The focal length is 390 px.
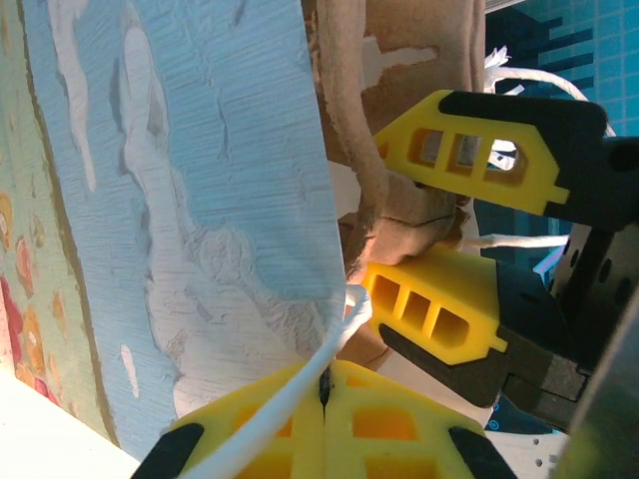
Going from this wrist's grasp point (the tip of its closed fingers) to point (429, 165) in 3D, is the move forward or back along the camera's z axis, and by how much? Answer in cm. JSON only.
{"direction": "forward", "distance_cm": 1.7}

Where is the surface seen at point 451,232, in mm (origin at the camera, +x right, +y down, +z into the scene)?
(49, -3, 144)

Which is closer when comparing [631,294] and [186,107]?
[631,294]

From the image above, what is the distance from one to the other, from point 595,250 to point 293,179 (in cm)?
9.5

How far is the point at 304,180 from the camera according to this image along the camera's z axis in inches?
3.64

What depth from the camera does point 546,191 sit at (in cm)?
8.8

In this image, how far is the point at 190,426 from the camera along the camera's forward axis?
0.204 ft

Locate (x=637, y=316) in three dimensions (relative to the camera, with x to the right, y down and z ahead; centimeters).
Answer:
(6.8, 1.7, 8.2)

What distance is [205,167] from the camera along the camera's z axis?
0.354ft

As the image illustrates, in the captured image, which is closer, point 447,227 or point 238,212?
point 238,212

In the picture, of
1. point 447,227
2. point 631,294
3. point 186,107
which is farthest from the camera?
point 447,227

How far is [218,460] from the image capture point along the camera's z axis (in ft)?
0.181

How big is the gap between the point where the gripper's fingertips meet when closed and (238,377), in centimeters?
3.6

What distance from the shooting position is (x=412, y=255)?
0.125 meters

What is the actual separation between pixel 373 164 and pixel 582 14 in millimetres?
849

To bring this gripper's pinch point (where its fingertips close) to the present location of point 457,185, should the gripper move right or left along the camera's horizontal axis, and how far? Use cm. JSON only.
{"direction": "right", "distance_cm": 3.5}

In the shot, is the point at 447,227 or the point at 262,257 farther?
the point at 447,227

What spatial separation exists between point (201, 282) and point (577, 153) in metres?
0.103

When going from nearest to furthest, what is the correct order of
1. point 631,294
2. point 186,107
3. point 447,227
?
point 631,294 < point 186,107 < point 447,227

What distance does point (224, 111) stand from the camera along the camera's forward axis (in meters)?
0.101

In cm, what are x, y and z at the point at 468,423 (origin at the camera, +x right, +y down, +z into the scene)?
(2.4, 3.0, 6.3)

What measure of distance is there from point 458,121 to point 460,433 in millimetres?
74

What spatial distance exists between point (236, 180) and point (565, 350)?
0.305ft

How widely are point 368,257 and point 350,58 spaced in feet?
0.171

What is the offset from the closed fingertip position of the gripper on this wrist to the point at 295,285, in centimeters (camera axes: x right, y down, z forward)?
(-0.7, -2.2, 0.5)

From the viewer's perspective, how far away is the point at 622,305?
3.45 inches

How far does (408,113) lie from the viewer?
11.0 centimetres
